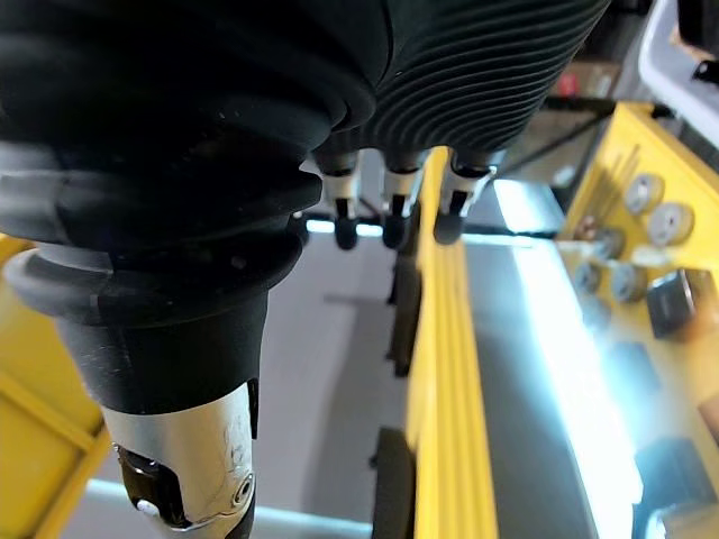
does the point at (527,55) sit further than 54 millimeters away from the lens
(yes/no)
yes

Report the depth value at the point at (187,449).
about 79 millimeters

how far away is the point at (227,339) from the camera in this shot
about 72 millimeters

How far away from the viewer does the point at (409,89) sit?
about 87 millimeters

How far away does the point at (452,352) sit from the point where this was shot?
about 418 millimeters

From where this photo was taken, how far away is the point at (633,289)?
about 729 millimeters

